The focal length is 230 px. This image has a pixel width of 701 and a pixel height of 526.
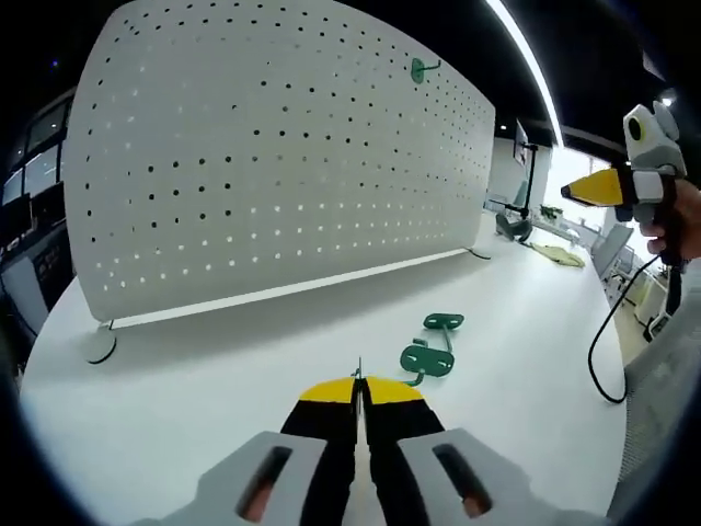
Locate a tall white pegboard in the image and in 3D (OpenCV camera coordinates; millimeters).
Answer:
(274, 164), at (-80, -101, 201)

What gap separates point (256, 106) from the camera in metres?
0.16

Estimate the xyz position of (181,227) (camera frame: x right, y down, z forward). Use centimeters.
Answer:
(-16.3, -3.8, 16.8)

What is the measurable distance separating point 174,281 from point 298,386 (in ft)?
0.53

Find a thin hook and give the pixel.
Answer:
(358, 370)

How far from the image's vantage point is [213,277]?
20.6 cm

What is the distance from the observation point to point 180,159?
143mm

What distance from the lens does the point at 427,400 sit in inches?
5.85

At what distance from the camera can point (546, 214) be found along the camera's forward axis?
280.6 centimetres

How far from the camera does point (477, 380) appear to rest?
0.540ft

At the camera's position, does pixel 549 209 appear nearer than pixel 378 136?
No

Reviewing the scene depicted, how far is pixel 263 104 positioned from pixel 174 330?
0.24m

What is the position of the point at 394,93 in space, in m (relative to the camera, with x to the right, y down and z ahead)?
(0.050, -0.227, 0.235)

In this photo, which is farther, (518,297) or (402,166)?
(518,297)

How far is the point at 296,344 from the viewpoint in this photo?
0.19 meters

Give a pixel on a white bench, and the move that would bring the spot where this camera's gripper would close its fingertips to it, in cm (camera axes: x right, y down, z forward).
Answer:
(197, 384), offset (-11.9, 3.8, 0.6)

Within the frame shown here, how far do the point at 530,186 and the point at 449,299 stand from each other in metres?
2.07

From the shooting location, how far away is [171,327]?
0.18 metres

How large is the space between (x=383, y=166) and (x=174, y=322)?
0.31 metres

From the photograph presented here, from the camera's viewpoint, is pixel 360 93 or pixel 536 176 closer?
pixel 360 93

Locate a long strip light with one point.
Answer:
(532, 64)
